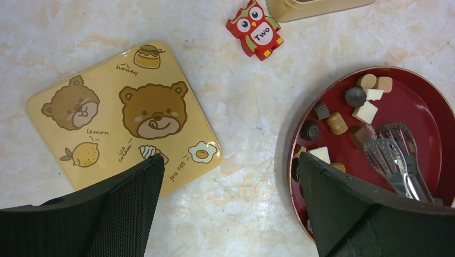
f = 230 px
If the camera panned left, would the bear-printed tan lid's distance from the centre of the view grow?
No.
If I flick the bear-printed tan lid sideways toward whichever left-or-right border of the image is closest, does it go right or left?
Left.
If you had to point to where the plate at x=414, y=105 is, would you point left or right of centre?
Right.
